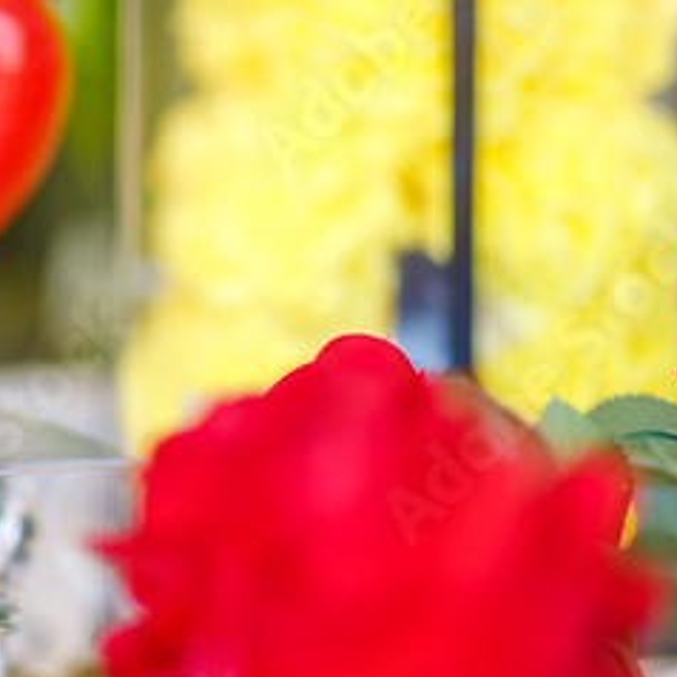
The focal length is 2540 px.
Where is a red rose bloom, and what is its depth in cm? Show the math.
Location: (376, 593)
Endpoints: (109, 553), (649, 621)
Apparent size = √((649 - 109)² + (621 - 553)²) = 544 px
True size ≈ 9.3 cm
Depth = focal length · true size / apparent size = 2540 · 9.3 / 544 = 43.4 cm
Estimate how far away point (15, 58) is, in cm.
84.5
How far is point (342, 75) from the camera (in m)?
0.875
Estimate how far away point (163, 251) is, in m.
0.983
